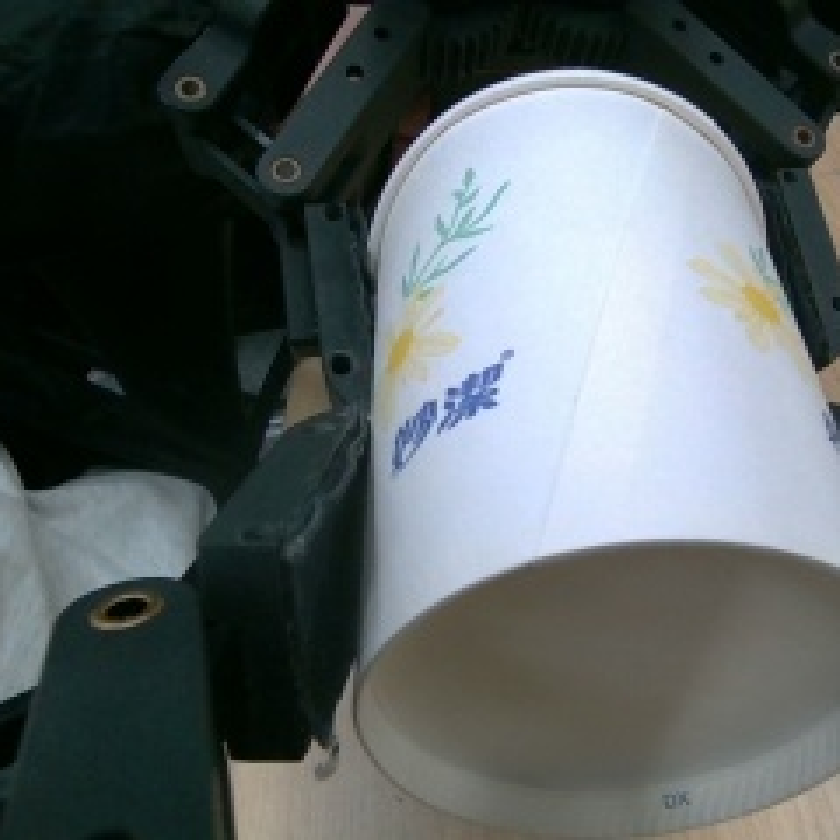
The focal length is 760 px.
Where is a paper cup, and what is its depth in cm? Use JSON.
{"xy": [642, 652], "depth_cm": 7.0}
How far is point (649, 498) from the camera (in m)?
0.061
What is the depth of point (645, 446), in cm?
6.4
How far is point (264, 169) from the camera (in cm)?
13.2
